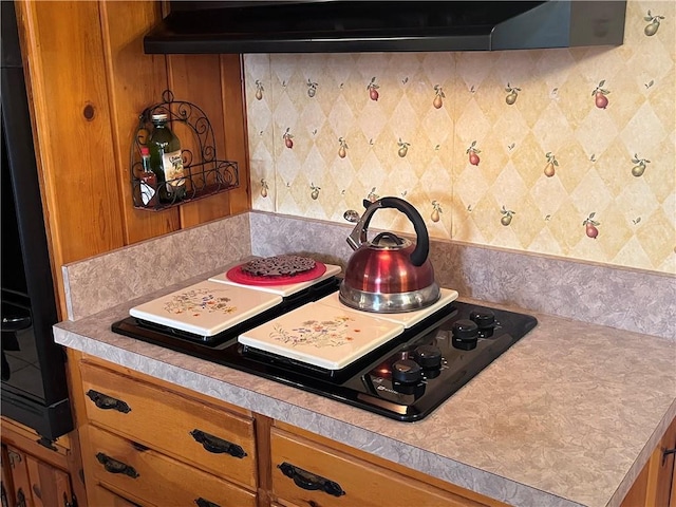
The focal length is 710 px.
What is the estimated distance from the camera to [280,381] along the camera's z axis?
1.29m

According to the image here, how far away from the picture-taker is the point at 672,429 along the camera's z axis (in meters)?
1.35

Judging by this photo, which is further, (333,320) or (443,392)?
(333,320)

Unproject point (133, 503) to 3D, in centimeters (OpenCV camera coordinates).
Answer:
(-46, 56, 161)

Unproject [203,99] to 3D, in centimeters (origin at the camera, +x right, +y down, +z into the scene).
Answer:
(-34, -39, 183)

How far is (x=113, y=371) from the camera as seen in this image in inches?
60.8

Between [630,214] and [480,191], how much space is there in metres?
0.32

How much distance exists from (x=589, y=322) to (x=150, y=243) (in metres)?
1.03

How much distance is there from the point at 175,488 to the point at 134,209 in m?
0.64

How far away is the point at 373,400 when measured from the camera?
1.19 metres

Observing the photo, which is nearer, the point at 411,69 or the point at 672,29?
the point at 672,29

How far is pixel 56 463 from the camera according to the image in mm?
1798

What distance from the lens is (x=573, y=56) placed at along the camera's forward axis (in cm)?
142

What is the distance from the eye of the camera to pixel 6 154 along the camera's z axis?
147 cm

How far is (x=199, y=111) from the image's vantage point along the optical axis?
1.82 meters

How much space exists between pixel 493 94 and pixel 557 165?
0.67ft

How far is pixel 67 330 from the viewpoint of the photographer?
156 cm

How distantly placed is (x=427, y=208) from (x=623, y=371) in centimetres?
59

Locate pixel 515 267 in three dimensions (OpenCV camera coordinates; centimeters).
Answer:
(39, 3, 158)

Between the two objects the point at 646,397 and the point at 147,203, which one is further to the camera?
the point at 147,203

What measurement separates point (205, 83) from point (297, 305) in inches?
25.2
